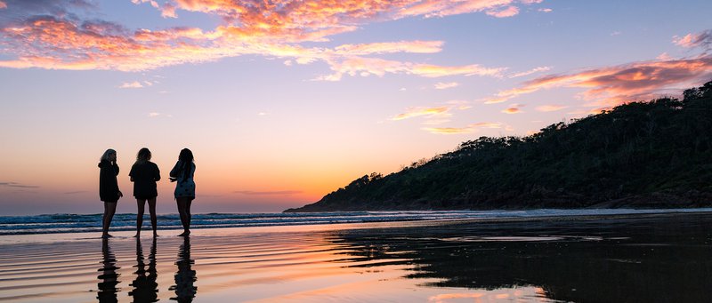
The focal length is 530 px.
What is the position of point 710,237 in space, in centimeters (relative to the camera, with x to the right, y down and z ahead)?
(534, 130, 804)

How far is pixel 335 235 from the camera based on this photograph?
37.4ft

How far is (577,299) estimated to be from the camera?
319 cm

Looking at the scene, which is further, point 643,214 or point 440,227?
point 643,214

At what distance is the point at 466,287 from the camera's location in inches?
147

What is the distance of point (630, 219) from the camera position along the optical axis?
61.7ft

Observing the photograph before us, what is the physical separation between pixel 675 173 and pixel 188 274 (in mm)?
79389

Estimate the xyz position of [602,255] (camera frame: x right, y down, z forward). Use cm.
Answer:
(262, 110, 566)

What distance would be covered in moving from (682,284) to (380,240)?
20.1 feet

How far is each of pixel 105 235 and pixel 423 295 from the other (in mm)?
9824

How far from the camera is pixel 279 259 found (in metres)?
6.06

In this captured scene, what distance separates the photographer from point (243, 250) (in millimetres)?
7602

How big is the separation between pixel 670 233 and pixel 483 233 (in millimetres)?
3343

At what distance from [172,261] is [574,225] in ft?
38.0

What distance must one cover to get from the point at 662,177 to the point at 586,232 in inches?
2839

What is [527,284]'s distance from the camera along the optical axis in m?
3.78

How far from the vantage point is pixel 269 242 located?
31.1 feet

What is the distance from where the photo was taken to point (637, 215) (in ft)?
79.2

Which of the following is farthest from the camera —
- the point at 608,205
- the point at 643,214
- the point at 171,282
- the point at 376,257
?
the point at 608,205

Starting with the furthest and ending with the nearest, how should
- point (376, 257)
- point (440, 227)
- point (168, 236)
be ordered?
point (440, 227)
point (168, 236)
point (376, 257)

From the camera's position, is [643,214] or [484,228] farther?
[643,214]

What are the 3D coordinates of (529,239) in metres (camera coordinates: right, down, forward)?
(2.81, 1.43, 8.67)
